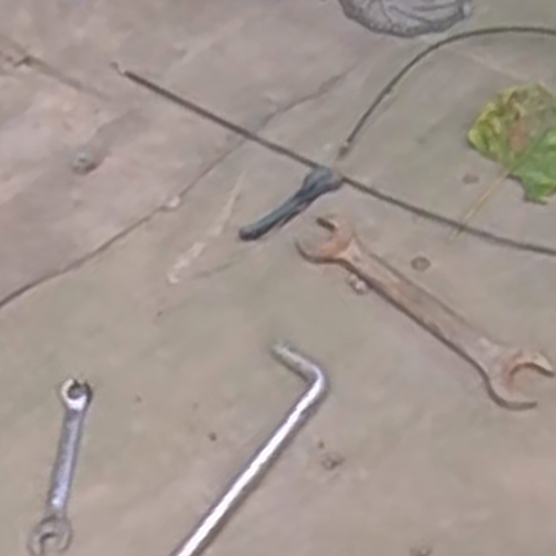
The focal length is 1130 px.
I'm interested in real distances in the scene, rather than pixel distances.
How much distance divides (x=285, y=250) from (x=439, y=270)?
14.3cm

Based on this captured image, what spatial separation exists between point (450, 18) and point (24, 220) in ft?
1.701

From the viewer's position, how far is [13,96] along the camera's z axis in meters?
1.204

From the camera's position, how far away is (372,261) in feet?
3.365

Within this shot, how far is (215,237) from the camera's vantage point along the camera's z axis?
41.80 inches

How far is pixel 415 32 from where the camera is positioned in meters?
1.240

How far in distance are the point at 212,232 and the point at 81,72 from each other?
0.284m

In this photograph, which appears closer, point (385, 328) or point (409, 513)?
point (409, 513)

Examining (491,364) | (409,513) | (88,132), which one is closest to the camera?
(409,513)

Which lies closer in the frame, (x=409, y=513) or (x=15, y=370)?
(x=409, y=513)

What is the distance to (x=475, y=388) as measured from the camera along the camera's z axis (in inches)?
36.52

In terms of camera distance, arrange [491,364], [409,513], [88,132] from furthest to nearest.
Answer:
[88,132] → [491,364] → [409,513]

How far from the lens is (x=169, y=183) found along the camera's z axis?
1114mm

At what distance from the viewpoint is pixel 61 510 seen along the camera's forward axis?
34.49 inches

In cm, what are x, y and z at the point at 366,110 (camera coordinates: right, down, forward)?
(9.2, -17.5, 117.2)

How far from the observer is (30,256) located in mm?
1052

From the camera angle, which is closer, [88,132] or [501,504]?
[501,504]

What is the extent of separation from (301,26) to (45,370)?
1.701ft

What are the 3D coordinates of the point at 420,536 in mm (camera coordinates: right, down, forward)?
(105, 191, 829)

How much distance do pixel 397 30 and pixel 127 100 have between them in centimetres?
30.9

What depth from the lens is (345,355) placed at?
0.935m

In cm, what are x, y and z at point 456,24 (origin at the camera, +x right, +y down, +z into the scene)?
(19.8, -28.1, 123.3)

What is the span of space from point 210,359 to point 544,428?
28.2 centimetres
